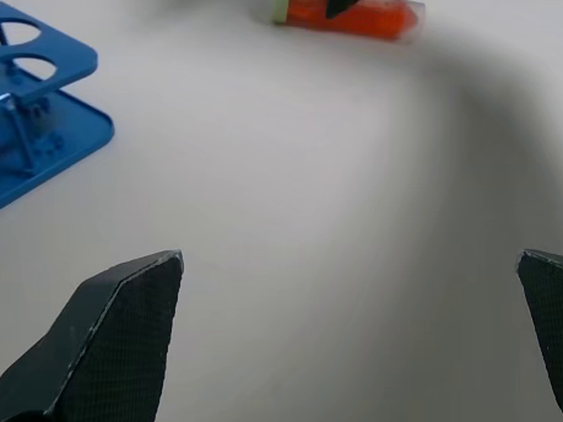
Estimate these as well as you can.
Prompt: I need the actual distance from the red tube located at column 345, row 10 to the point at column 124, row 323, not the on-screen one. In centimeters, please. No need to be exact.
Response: 33 cm.

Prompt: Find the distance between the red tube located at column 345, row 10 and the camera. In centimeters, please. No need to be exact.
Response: 35 cm.

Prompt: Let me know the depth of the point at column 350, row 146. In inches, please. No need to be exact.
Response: 11 in.

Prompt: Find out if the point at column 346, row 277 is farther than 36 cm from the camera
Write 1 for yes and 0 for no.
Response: 0

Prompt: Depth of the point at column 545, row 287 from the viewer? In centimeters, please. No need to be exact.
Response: 9 cm.

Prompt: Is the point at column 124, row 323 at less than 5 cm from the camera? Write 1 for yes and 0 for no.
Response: 0

